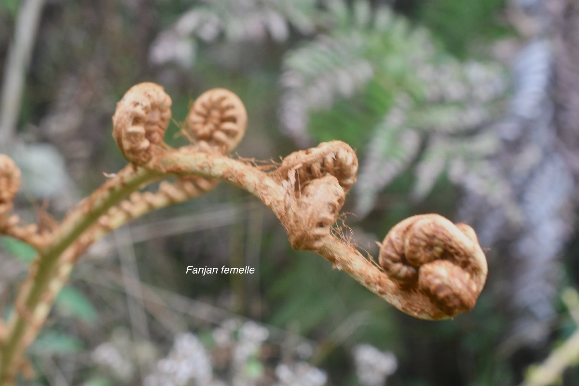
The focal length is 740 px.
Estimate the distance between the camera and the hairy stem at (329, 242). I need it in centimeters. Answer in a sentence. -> The hairy stem at (329, 242) lies at roughly 20.3 centimeters from the camera.
